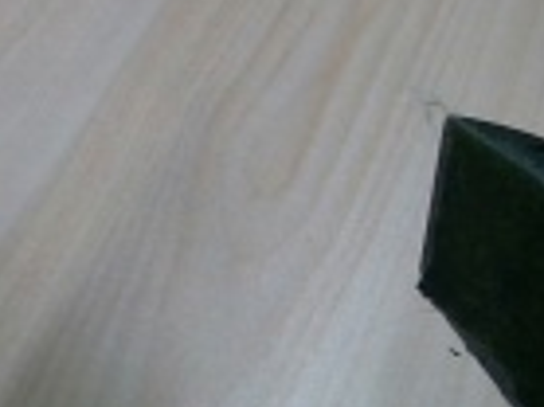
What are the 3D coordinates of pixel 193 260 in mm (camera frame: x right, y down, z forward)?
(-14, 10, 154)

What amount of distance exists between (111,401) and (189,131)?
55 millimetres

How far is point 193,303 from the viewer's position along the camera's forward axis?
15.1cm

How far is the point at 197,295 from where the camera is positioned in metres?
0.15

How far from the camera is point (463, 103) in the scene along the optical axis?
0.669 feet

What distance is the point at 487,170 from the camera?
0.10 m

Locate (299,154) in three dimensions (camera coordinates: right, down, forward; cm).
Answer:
(0.5, -1.0, 17.6)

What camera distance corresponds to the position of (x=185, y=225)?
6.17 inches

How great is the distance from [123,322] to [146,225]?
0.062 feet

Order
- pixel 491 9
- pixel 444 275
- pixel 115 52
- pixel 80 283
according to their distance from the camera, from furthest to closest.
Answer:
pixel 491 9
pixel 115 52
pixel 80 283
pixel 444 275

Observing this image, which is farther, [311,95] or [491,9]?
[491,9]

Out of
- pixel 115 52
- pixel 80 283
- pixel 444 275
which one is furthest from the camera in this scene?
pixel 115 52

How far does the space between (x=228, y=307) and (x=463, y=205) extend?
6.3 centimetres

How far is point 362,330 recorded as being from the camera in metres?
0.17

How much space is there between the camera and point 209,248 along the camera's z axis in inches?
6.19

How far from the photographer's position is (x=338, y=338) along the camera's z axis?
0.532ft

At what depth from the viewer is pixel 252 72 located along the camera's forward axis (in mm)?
179

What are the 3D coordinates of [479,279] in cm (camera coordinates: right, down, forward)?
(2.1, 0.8, 9.9)

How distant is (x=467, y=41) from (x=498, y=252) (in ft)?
0.42

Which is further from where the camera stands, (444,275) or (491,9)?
(491,9)

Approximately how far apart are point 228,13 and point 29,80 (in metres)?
0.05
